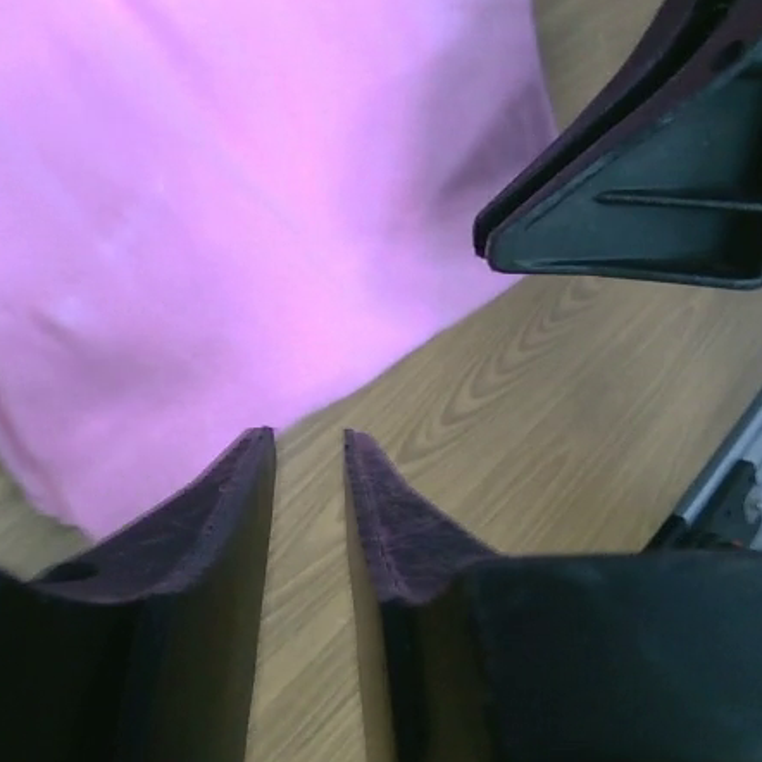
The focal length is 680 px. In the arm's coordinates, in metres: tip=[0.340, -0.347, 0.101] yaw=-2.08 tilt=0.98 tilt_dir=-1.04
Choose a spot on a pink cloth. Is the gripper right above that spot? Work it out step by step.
Pink cloth: at (174, 181)
Going straight down, the gripper lands at: (158, 400)
Gap right in the image ≈ 0.006 m
Gap up in the image ≈ 0.069 m
Image right, in the arm's axes = (cos(yaw), sin(yaw)) = (cos(-2.08), sin(-2.08)) = (-0.487, -0.873)
Image up, in the arm's axes = (-sin(yaw), cos(yaw)) = (0.873, -0.487)
Move = gap right × image right + gap up × image up = 0.006 × (-0.487, -0.873) + 0.069 × (0.873, -0.487) = (0.057, -0.039) m
Goal = tip + move = (0.340, -0.347) + (0.057, -0.039) = (0.397, -0.386) m
Length of the move = √(0.057² + (-0.039)²) = 0.069 m
Lined up (within 0.02 m)? 0.069 ≥ 0.02, so no
